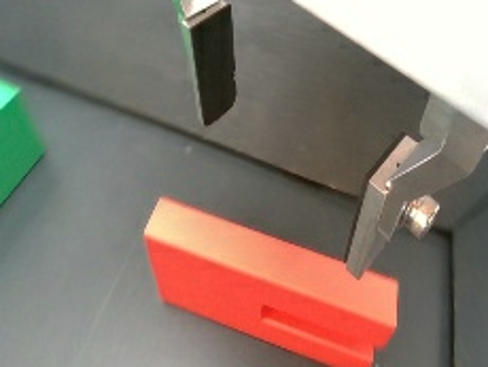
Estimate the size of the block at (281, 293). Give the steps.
True span ≈ 14.9 cm
Opposite edges: (146, 245), (392, 334)
Apparent span = √((392 − 146)² + (334 − 245)²) = 262 px
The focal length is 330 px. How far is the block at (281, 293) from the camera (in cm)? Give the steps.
Distance = focal length × true span ÷ apparent span = 330 × 14.9 ÷ 262 = 18.8 cm
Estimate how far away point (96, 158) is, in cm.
30.4
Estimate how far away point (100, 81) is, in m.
0.328
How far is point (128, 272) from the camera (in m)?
0.254
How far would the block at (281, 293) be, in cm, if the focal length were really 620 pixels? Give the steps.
Distance = focal length × true span ÷ apparent span = 620 × 14.9 ÷ 262 = 35.3 cm
